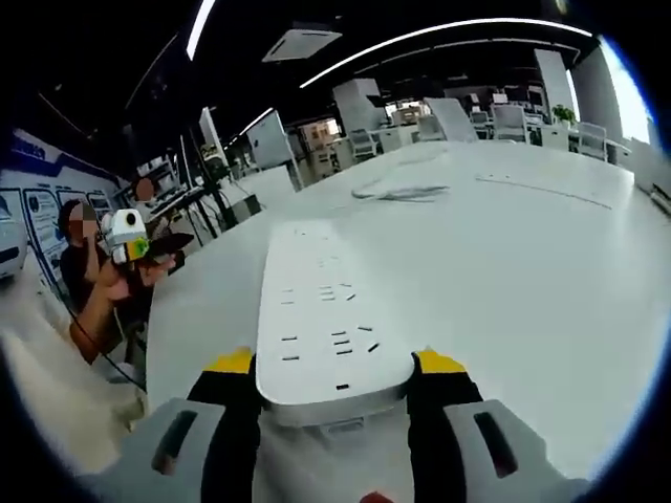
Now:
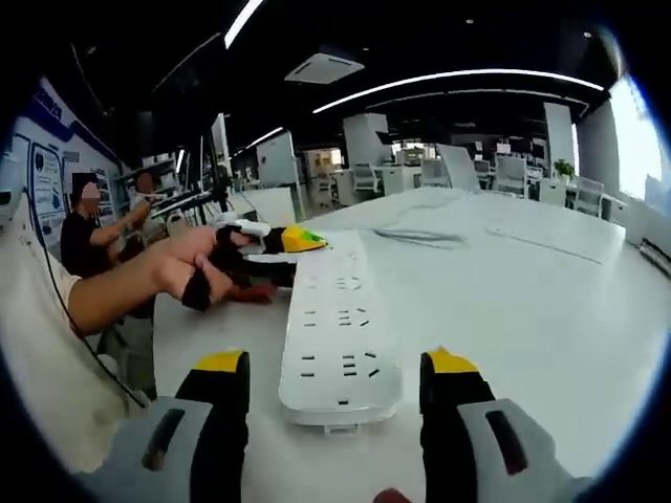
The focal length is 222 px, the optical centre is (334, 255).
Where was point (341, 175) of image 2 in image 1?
[339, 144]
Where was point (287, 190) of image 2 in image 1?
[284, 168]
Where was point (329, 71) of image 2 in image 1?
[306, 45]
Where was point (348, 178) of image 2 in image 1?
[346, 146]
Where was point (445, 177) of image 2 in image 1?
[441, 131]
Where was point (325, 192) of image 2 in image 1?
[325, 163]
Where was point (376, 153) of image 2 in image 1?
[371, 117]
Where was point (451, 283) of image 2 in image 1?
[427, 240]
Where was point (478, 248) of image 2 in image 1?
[466, 198]
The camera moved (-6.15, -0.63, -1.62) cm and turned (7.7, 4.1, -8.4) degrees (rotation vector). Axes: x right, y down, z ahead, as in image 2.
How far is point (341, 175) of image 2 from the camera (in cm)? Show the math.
Same point in image 1: (339, 144)
Lens distortion: too large to triangulate
Depth by eye ~ 416.0 cm
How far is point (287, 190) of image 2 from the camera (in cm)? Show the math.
Same point in image 1: (284, 168)
Lens distortion: too large to triangulate
Depth by eye ~ 201.5 cm
